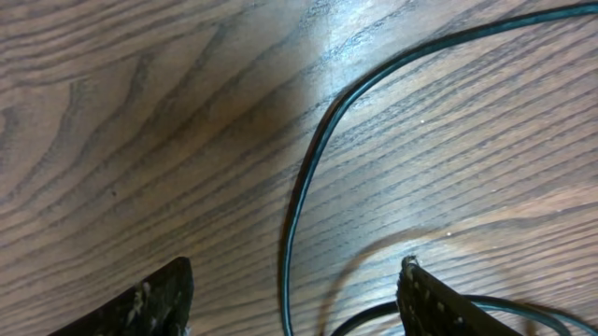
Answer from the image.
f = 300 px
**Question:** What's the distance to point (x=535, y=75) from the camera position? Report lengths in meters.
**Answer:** 0.128

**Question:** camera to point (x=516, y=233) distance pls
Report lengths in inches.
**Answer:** 5.9

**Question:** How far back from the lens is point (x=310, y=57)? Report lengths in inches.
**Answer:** 4.8

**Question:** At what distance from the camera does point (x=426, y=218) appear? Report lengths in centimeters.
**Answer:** 14.5

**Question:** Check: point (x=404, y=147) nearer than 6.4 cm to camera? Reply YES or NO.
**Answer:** NO.

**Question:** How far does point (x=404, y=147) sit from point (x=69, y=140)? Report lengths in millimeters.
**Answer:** 144

